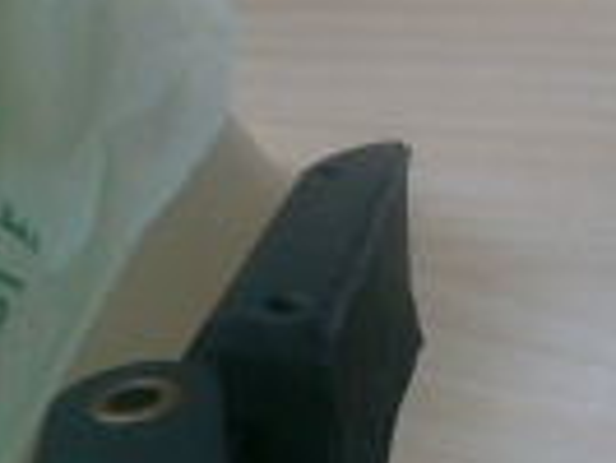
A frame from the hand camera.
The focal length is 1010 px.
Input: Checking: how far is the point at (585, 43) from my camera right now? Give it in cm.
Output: 25.5 cm
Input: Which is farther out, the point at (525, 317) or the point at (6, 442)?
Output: The point at (525, 317)
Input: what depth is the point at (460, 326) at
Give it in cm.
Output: 23.8 cm
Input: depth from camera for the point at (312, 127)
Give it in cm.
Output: 28.1 cm
